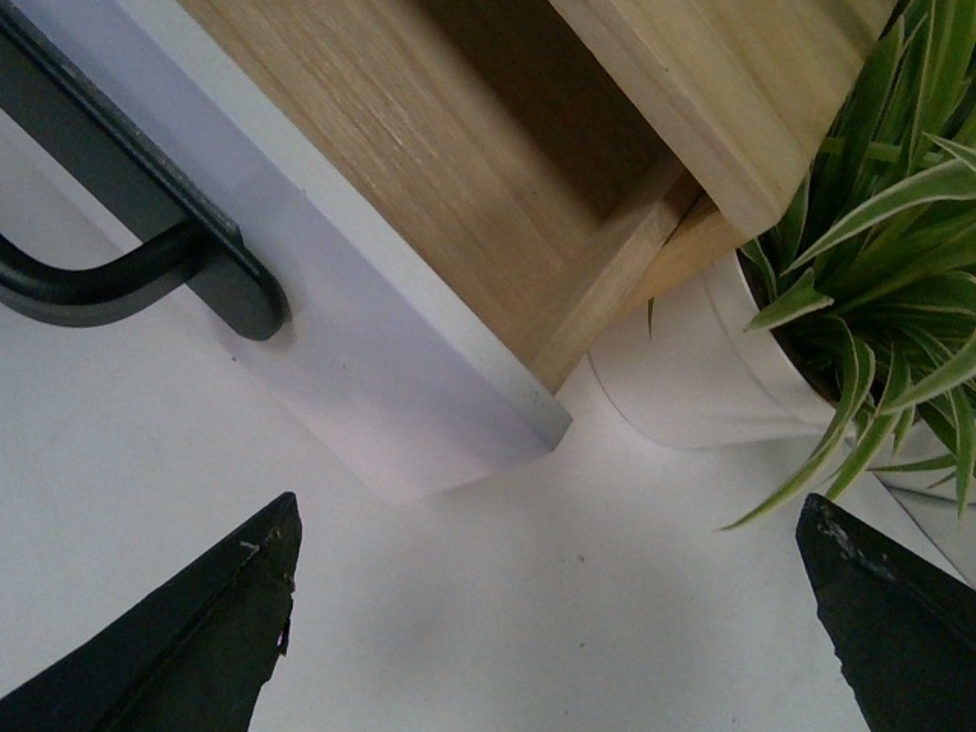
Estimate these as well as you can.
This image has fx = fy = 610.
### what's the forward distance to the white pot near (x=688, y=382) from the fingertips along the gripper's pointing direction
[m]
About 0.213m.

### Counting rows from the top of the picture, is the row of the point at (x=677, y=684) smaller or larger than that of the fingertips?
Larger.

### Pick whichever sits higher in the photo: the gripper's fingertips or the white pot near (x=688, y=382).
The white pot near (x=688, y=382).

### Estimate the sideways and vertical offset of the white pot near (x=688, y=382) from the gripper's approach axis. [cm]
10.2cm to the right; 10.3cm down.

